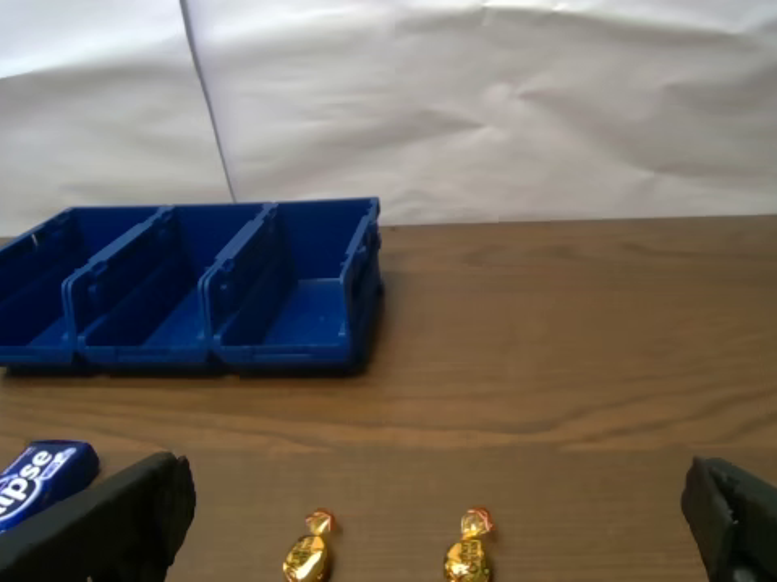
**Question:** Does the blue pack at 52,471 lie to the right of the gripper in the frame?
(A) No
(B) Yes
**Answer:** A

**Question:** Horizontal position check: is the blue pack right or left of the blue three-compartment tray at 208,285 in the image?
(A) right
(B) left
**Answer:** B

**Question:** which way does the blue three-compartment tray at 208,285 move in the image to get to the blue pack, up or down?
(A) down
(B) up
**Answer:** A

